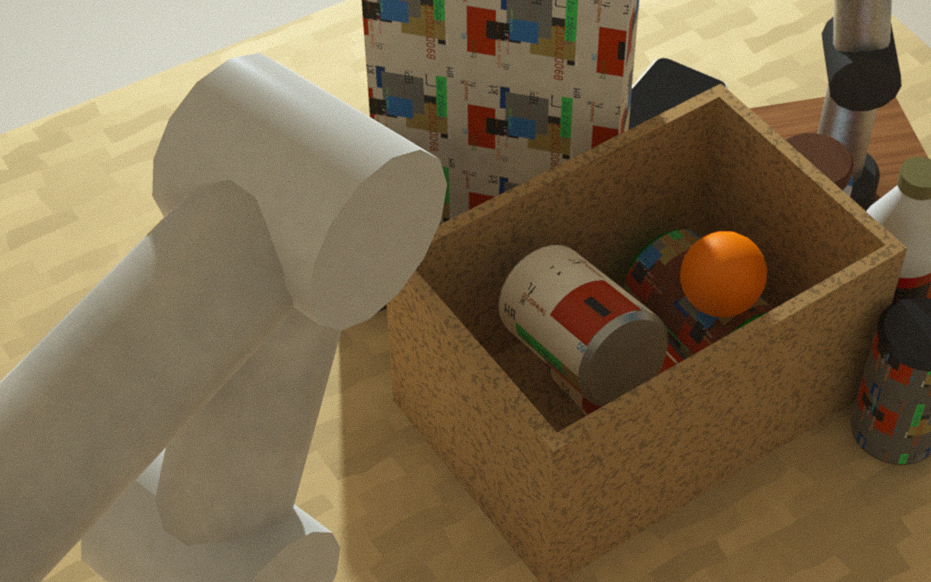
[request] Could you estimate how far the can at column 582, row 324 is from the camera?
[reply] The estimated depth of the can at column 582, row 324 from the camera is 114.5 centimeters.
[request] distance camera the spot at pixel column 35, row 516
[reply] The depth of the spot at pixel column 35, row 516 is 76.6 centimeters.
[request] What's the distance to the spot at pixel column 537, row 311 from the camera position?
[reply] The depth at the spot at pixel column 537, row 311 is 117.7 centimeters.
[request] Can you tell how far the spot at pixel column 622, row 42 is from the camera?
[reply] The range from the camera to the spot at pixel column 622, row 42 is 120.4 centimeters.
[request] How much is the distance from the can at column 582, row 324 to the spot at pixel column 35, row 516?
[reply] The distance from the can at column 582, row 324 to the spot at pixel column 35, row 516 is 47.3 centimeters.
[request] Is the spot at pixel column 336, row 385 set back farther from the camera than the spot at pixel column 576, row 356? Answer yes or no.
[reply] yes
